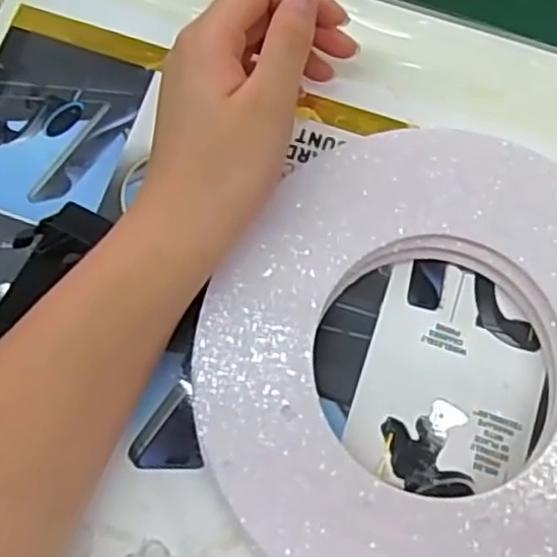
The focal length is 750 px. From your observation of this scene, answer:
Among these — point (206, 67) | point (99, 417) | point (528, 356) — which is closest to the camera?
point (206, 67)

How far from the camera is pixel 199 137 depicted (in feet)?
0.922

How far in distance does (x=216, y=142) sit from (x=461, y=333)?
142mm

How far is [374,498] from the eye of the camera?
303 millimetres

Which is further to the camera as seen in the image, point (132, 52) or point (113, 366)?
point (132, 52)

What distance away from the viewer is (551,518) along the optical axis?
301mm

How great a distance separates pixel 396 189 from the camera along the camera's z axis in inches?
12.56

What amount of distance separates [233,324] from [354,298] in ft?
0.197

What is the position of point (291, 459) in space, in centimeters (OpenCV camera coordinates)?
(0.5, 6.8, 30.7)

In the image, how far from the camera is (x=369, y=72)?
0.350 metres

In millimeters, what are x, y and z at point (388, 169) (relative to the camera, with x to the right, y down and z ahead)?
(47, -48, 319)

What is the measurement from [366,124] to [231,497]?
17.6 centimetres

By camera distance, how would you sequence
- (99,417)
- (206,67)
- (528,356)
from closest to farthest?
(206,67), (99,417), (528,356)

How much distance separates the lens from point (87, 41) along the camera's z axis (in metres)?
0.364

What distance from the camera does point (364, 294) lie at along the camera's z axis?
0.344 metres

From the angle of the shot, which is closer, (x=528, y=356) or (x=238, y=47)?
(x=238, y=47)

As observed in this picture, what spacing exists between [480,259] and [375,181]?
5.6cm

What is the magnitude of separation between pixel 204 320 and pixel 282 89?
3.94 inches

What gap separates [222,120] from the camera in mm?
280

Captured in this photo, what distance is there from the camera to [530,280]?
31.8cm

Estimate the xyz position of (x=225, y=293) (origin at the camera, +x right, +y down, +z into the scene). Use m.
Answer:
(-0.022, 0.005, 0.318)

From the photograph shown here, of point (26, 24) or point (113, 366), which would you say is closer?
point (113, 366)

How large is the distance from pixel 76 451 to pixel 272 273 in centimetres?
10.1
